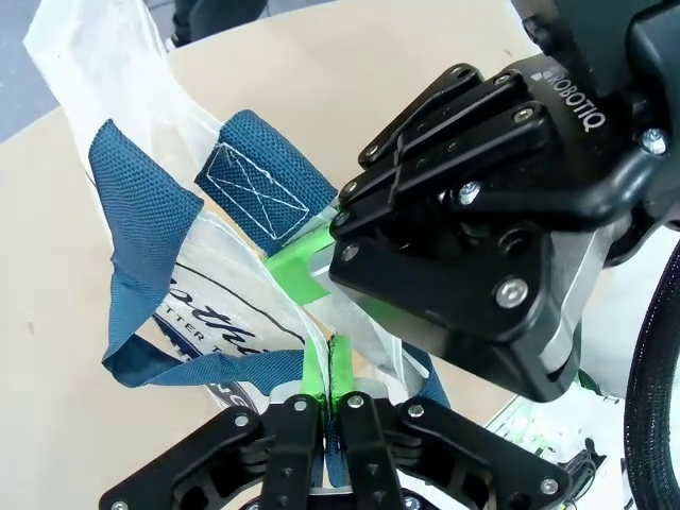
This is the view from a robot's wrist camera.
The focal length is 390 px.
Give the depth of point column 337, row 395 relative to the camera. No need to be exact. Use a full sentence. Seen from the camera, point column 337, row 395 lies at a depth of 11 centimetres.
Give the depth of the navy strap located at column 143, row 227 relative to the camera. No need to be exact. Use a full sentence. Seen from the camera, the navy strap located at column 143, row 227 lies at a depth of 11 centimetres.
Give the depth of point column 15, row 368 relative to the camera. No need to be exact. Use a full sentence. Seen from the camera, point column 15, row 368 lies at a depth of 28 centimetres.
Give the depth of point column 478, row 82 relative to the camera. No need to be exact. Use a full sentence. Seen from the camera, point column 478, row 82 lies at a depth of 11 centimetres.
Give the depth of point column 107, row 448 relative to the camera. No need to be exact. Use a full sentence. Seen from the camera, point column 107, row 448 lies at a depth of 31 centimetres.
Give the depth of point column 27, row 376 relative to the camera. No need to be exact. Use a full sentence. Seen from the camera, point column 27, row 376 lies at a depth of 29 centimetres.
